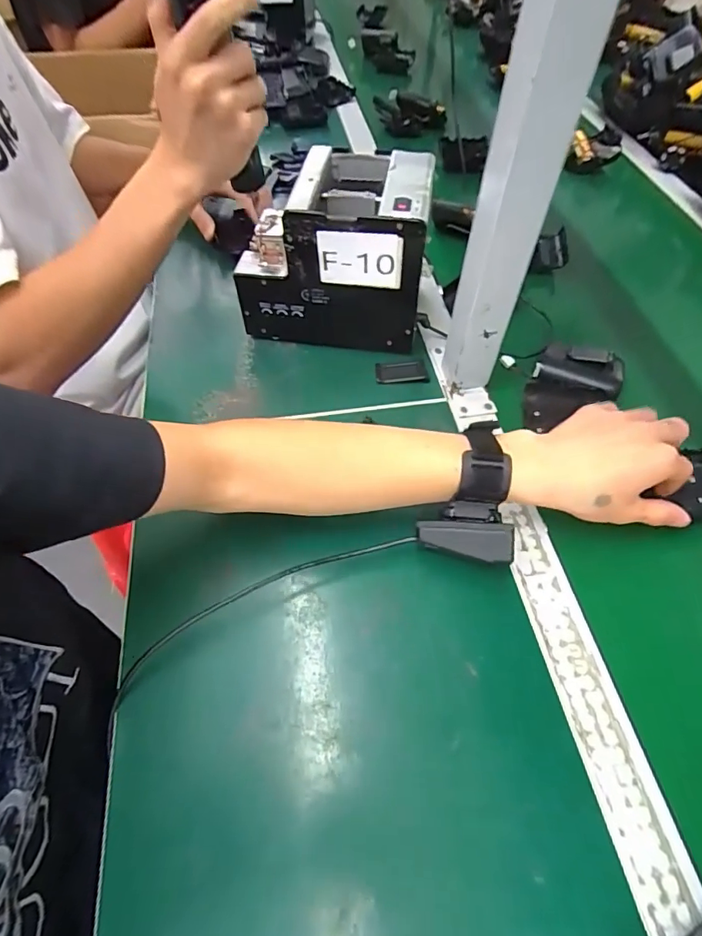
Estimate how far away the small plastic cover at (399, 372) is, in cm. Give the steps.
Edge pixels: (375, 374), (427, 371)
Real size: about 5.4 cm
Apparent size = sqrt((427 - 375)^2 + (374 - 371)^2) = 52 px
Focal length: about 490 px
Distance = focal length * real size / apparent size = 490 * 5.4 / 52 = 50.9 cm
